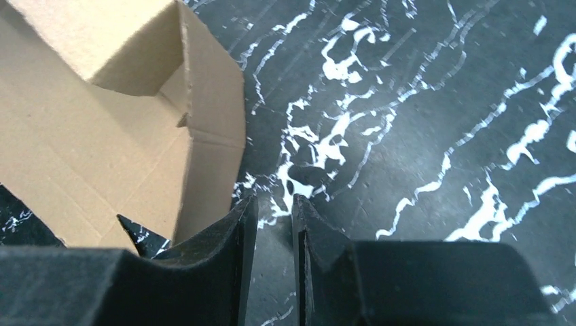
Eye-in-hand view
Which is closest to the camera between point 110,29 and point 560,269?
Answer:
Point 110,29
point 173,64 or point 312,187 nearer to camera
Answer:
Point 173,64
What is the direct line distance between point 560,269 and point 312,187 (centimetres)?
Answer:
15.1 cm
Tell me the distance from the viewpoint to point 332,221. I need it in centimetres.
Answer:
19.2 cm
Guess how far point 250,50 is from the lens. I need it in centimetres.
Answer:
19.9 cm
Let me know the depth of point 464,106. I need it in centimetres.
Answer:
17.6 cm
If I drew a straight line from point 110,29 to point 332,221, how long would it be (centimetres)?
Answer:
15.4 cm
